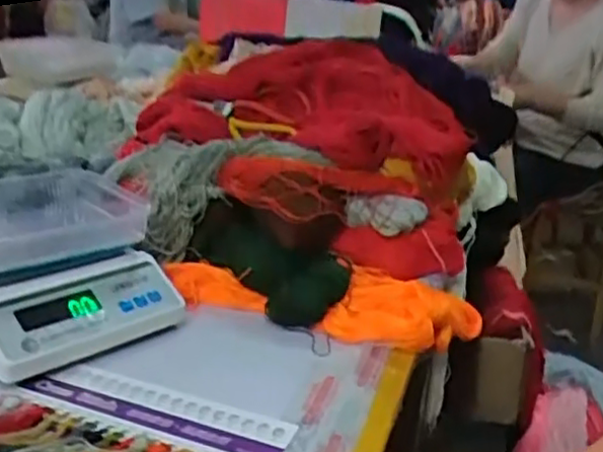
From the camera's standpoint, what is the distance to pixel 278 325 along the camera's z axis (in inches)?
28.40

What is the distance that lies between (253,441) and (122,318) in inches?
7.46

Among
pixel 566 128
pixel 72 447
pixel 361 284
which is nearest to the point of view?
pixel 72 447

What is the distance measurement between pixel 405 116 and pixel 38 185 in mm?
432

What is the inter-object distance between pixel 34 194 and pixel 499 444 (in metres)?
0.938

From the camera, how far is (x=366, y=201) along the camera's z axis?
0.803 meters

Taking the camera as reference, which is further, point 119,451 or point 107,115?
point 107,115

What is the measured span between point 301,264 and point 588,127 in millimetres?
1223

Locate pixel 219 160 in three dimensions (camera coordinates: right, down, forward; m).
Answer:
(-0.096, -0.077, 0.817)

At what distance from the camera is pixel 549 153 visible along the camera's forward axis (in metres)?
1.665

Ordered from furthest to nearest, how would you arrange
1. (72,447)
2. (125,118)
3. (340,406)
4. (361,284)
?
1. (125,118)
2. (361,284)
3. (340,406)
4. (72,447)

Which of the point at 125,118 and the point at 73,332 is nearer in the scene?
the point at 73,332

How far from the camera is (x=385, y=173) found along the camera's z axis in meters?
0.811

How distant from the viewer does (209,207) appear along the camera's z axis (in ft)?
2.598

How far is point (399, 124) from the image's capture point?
2.663ft

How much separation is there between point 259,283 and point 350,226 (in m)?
0.123

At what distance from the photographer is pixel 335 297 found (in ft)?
2.405

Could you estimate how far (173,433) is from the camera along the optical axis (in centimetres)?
55.6

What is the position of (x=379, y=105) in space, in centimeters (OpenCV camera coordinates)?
(9.2, -14.1, 81.5)

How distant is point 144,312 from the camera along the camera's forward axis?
0.678 m

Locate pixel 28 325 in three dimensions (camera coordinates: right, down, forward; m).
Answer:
(-0.241, 0.088, 0.620)

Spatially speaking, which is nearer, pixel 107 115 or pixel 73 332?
pixel 73 332

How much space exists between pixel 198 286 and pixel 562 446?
0.897m
